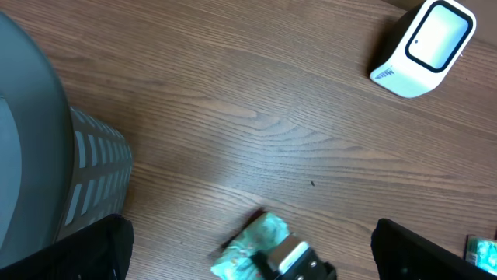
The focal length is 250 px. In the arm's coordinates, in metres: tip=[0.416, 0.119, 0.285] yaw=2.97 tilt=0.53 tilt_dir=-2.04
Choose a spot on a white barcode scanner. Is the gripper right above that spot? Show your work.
White barcode scanner: pixel (432, 33)
Where the gripper would land: (216, 172)
Gap right in the image ≈ 0.300 m
Gap up in the image ≈ 0.201 m
Image right, in the arm's axes = (cos(yaw), sin(yaw)) = (cos(2.97), sin(2.97)) = (-0.985, 0.171)
Image up, in the arm's axes = (-sin(yaw), cos(yaw)) = (-0.171, -0.985)
Move = gap right × image right + gap up × image up = 0.300 × (-0.985, 0.171) + 0.201 × (-0.171, -0.985) = (-0.330, -0.147) m
Goal = tip + move = (0.416, 0.119) + (-0.330, -0.147) = (0.086, -0.028) m
Length of the move = √((-0.330)² + (-0.147)²) = 0.361 m
Lined up (within 0.02 m)? 0.361 ≥ 0.02, so no
